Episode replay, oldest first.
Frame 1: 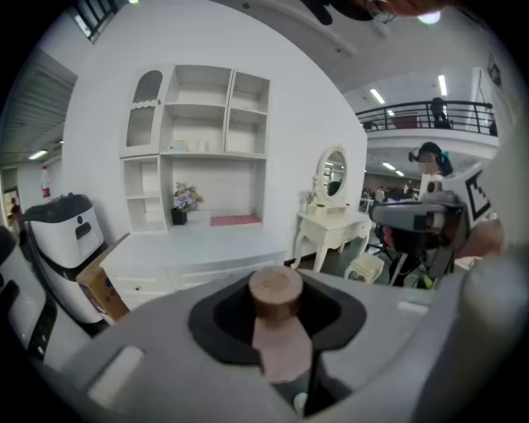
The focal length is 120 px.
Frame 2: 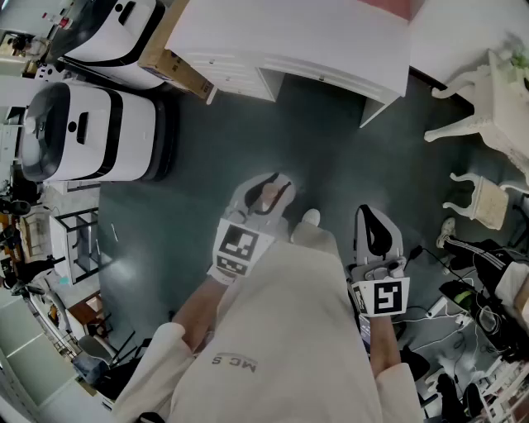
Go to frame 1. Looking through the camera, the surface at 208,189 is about 105 centimeters away.
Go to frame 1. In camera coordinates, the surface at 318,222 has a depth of 122 centimeters.
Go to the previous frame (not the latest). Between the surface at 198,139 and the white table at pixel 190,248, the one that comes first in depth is the white table at pixel 190,248.
